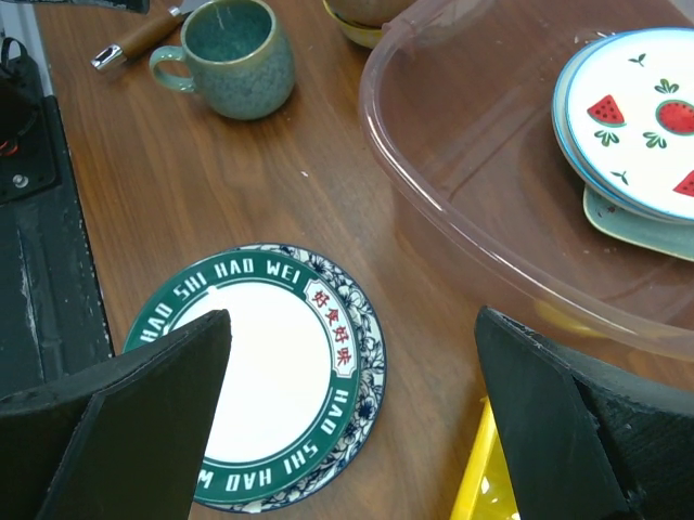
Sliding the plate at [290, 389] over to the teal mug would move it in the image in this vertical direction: up.
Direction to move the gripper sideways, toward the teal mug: left.
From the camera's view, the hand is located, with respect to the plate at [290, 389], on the right.
